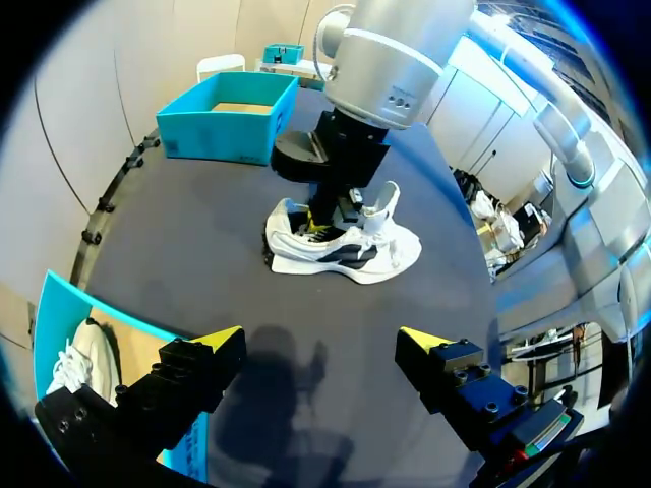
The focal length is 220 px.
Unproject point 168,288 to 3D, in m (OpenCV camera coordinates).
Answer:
(-0.263, 0.066, 0.293)

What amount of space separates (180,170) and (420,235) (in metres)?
0.609

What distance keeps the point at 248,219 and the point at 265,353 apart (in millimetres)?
247

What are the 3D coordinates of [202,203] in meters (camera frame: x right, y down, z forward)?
(-0.248, -0.094, 0.389)

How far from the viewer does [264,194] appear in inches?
17.10

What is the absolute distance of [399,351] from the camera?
9.5 centimetres

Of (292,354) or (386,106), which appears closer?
(386,106)

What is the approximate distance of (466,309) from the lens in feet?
1.324

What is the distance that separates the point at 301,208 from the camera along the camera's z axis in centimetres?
33.2

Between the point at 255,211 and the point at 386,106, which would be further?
the point at 255,211

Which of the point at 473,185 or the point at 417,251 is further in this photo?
the point at 473,185

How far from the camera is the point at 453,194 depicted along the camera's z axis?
61.9 centimetres

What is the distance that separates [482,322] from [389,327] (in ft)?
0.913

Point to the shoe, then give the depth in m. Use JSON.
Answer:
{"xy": [347, 248], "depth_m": 0.312}

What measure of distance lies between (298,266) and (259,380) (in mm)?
193

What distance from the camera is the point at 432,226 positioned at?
50.7 centimetres

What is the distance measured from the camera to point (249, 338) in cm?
29.4

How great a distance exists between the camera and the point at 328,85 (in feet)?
0.518
